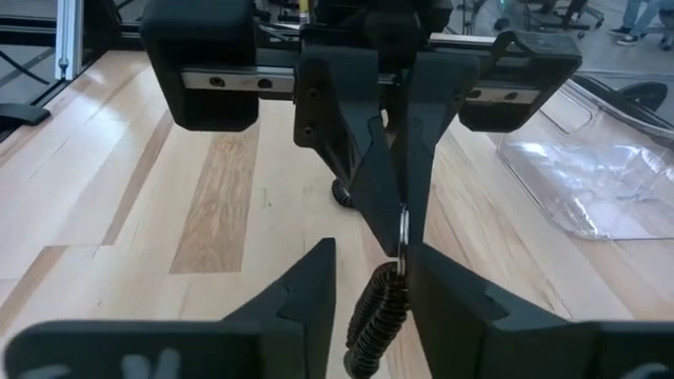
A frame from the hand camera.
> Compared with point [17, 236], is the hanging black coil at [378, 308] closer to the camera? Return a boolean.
true
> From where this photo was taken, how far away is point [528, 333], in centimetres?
4.8 cm
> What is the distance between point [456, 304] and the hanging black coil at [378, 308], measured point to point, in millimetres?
53 mm
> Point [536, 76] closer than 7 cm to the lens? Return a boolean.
false
